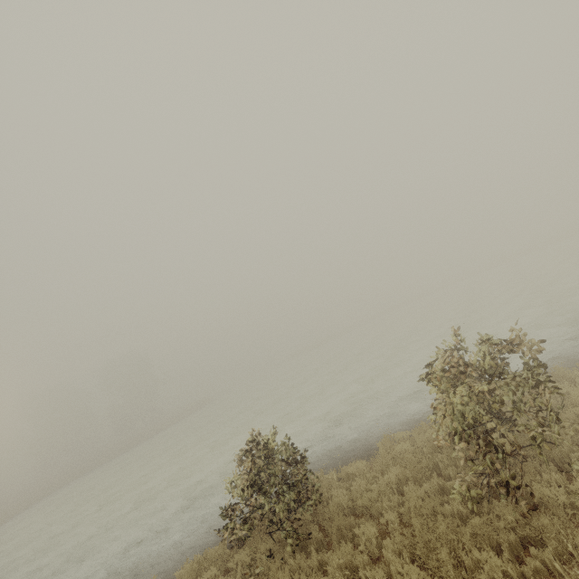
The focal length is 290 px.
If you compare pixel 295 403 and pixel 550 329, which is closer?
pixel 550 329

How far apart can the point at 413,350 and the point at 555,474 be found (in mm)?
17751

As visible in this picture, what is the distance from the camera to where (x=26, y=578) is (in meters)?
12.7

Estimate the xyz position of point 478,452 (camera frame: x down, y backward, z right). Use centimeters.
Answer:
(280, -496, 323)

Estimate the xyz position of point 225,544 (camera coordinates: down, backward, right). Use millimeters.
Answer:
(6986, -7941, -1750)

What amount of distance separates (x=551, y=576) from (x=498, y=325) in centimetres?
1711

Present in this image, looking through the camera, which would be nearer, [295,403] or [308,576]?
[308,576]

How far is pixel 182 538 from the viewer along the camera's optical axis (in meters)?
9.81

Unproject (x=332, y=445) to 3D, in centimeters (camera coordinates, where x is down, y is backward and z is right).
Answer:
(621, -1152, 171)

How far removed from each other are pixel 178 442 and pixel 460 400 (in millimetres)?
29770

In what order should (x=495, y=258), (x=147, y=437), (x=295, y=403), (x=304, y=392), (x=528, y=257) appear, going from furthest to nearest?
(x=495, y=258) → (x=528, y=257) → (x=147, y=437) → (x=304, y=392) → (x=295, y=403)

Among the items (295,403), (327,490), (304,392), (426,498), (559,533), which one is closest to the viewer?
(559,533)

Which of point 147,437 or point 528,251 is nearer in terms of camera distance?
point 147,437

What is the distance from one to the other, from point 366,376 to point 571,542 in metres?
16.8

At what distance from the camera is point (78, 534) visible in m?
15.5

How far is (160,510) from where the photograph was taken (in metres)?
13.4

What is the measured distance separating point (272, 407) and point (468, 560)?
71.8 ft

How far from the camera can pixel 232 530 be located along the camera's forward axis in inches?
257

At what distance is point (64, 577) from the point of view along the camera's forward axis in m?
11.1

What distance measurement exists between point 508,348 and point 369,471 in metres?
5.10
